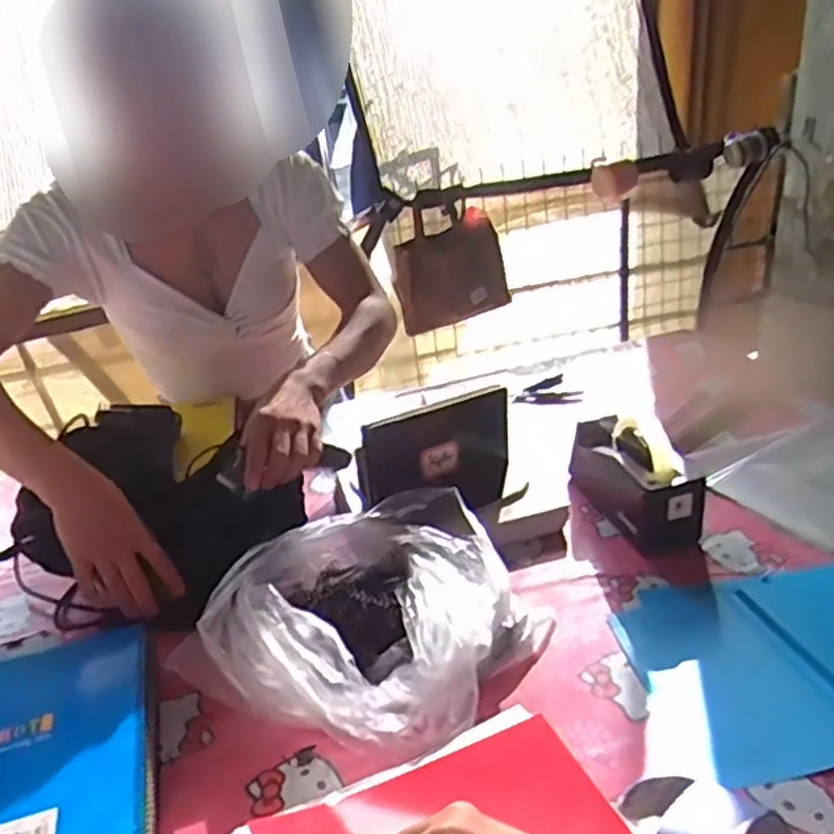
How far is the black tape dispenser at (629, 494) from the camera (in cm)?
93.6
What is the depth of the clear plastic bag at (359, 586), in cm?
78.1
